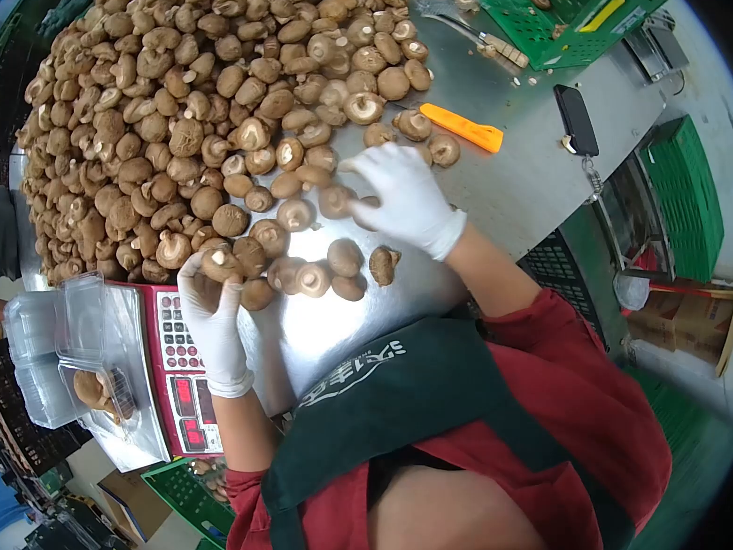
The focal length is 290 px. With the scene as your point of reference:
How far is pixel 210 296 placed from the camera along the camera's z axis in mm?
293

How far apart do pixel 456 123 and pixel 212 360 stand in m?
0.434

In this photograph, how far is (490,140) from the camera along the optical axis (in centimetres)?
35.7

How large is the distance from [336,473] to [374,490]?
0.110 feet

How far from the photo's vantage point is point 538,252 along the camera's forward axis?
797 millimetres

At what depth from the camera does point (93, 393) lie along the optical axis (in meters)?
0.240

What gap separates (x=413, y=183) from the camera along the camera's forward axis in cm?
27.8

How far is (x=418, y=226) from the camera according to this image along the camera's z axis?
0.933 feet

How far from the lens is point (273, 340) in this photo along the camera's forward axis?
477 millimetres

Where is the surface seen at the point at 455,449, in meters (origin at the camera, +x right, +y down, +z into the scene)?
(0.068, 0.126, 0.176)

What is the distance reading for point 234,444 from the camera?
0.278 meters

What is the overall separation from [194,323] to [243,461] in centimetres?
18.6

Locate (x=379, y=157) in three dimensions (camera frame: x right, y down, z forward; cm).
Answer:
(1.6, -12.4, 28.8)

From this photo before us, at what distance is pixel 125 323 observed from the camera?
29.0cm

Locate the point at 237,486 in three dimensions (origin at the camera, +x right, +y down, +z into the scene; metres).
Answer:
(-0.155, 0.274, 0.268)

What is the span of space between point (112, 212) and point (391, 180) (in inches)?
15.02

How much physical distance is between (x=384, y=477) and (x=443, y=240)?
0.224 m
